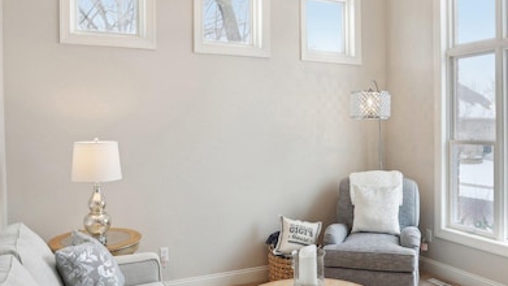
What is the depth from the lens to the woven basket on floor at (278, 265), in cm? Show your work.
Opposite edges: (270, 245), (270, 281)
Physical size across the line of sight: about 29.1 cm
Size in pixels = 281 - 245 = 36 px
Focal length: about 470 px
Distance from the camera = focal length * physical size / size in pixels = 470 * 29.1 / 36 = 379.9 cm
